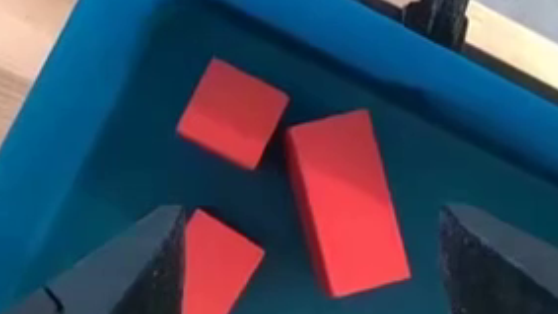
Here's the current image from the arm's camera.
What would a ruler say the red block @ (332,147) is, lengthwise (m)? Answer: 0.060 m
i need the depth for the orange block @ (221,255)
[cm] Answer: 23.3 cm
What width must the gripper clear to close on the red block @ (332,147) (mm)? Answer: 31 mm
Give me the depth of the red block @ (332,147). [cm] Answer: 22.5 cm
